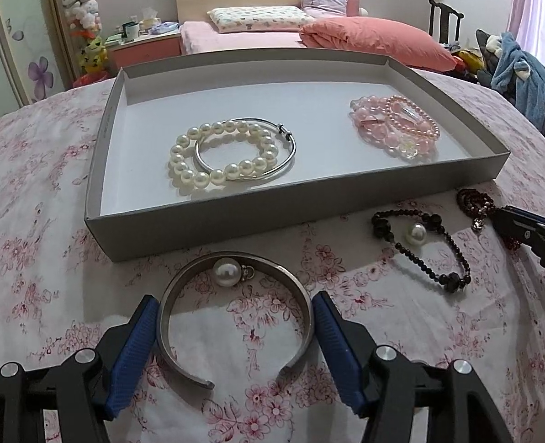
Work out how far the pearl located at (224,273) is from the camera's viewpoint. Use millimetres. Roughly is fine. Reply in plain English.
The depth of the pearl located at (224,273) is 127 millimetres.

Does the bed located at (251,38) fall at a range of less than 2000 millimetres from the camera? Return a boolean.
true

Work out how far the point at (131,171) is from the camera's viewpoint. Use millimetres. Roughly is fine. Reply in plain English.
The point at (131,171) is at a depth of 171 millimetres.

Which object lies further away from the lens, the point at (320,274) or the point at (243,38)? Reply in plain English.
Of the point at (320,274) and the point at (243,38), the camera is farther from the point at (243,38).

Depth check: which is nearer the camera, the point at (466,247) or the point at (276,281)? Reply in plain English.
The nearer to the camera, of the point at (466,247) and the point at (276,281), is the point at (276,281).

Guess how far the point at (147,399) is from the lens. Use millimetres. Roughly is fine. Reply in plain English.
The camera's distance to the point at (147,399) comes out to 90 millimetres.

